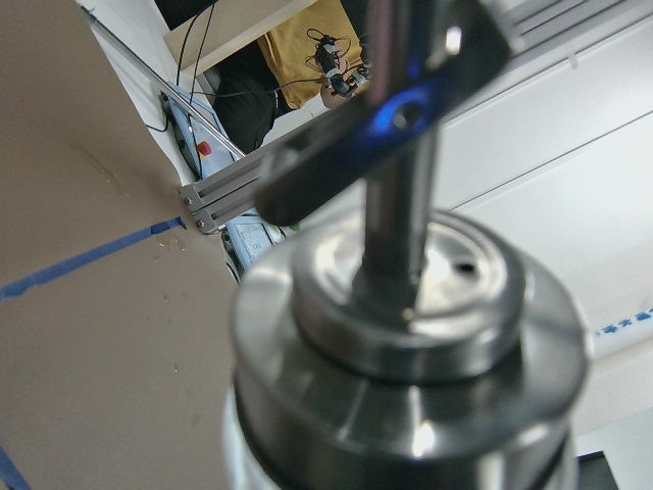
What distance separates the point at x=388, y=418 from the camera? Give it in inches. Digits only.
3.9
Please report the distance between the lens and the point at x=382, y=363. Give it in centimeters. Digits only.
10.3
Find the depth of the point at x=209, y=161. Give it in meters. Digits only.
0.983
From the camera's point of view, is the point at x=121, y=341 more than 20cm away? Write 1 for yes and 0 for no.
1
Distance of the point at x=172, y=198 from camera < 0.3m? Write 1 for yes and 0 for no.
0
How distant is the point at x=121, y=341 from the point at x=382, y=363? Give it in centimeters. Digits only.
34.7
